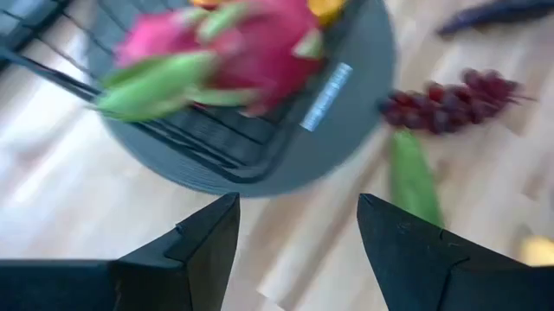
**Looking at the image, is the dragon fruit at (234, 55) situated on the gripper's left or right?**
left

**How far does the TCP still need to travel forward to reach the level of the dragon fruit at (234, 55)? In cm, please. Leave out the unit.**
10.5

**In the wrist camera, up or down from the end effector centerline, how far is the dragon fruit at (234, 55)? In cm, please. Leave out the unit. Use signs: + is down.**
-5.6

